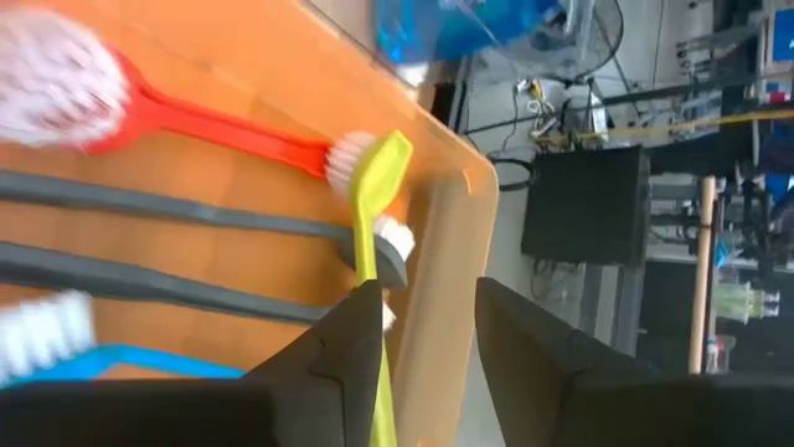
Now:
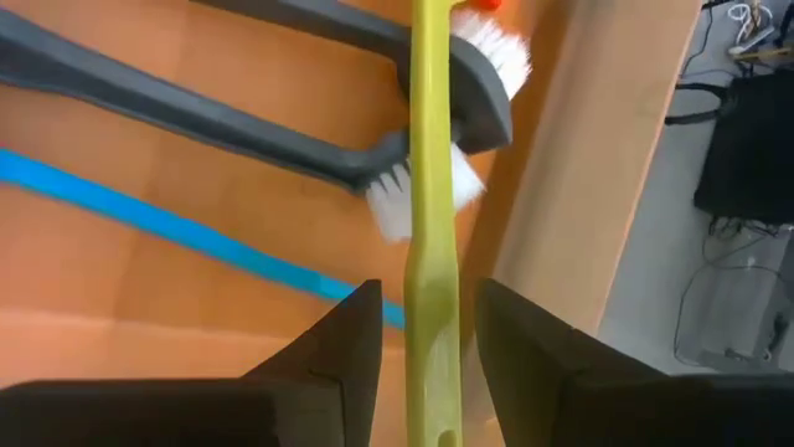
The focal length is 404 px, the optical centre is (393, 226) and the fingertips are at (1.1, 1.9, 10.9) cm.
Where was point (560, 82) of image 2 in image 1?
[428, 242]
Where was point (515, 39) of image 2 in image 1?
[404, 227]
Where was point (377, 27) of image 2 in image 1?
[333, 233]
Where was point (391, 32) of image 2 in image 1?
[340, 234]
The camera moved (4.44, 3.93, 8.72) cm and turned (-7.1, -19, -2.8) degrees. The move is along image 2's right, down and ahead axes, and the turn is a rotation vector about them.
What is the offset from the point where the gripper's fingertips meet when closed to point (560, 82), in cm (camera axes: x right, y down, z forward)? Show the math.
In image 1: (428, 242)
Lens distortion: small
With the camera's turn undone = (428, 242) rotated by (7.1, 19, 2.8) degrees = (573, 196)
Disparity in y = 196 − 82 = 114 px
Pixels from centre = 196 − 226 = -30 px
Depth = (focal length × move down − pixels from centre × move ahead) / disparity = (404 × 3.93 − (-30) × 8.72) / 114 = (1587.72 − (-261.6)) / 114 = 1849.32 / 114 = 16.2 cm
Right of the camera = (x − centre x) × depth / focal length = (560 − 393) × 16.2 / 404 = 6.7 cm
Down from the camera = (y − centre y) × depth / focal length = (82 − 226) × 16.2 / 404 = -5.8 cm
Offset = (right, down, depth) − fingertips = (6.7, -5.8, 16.2) − (1.1, 1.9, 10.9) = (5.6, -7.7, 5.3) cm
Between the fingers? no
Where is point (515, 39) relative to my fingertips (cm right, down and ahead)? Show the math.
In image 1: (404, 227)
Lens distortion: small
With the camera's turn undone = (404, 227) rotated by (7.1, 19, 2.8) degrees = (547, 179)
Disparity in y = 179 − 39 = 140 px
Pixels from centre = 179 − 226 = -47 px
Depth = (focal length × move down − pixels from centre × move ahead) / disparity = (404 × 3.93 − (-47) × 8.72) / 140 = (1587.72 − (-409.84)) / 140 = 1997.56 / 140 = 14.3 cm
Right of the camera = (x − centre x) × depth / focal length = (515 − 393) × 14.3 / 404 = 4.3 cm
Down from the camera = (y − centre y) × depth / focal length = (39 − 226) × 14.3 / 404 = -6.6 cm
Offset = (right, down, depth) − fingertips = (4.3, -6.6, 14.3) − (1.1, 1.9, 10.9) = (3.2, -8.5, 3.4) cm
Between the fingers? no
